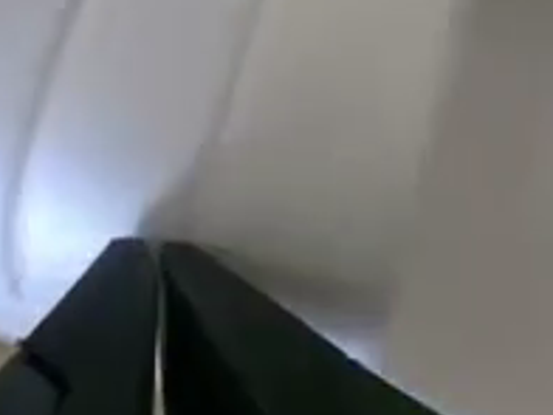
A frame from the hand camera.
Can you tell how far the strap at (108, 170) is from the camera? Roughly is fine.
Answer: 113 millimetres
What distance is point (38, 100) from the camera at? Roughly is fine.
Answer: 114 millimetres
Tell me how far into the scene point (102, 311) sits, measured from the camera. Roughly is fine.
Answer: 83 millimetres
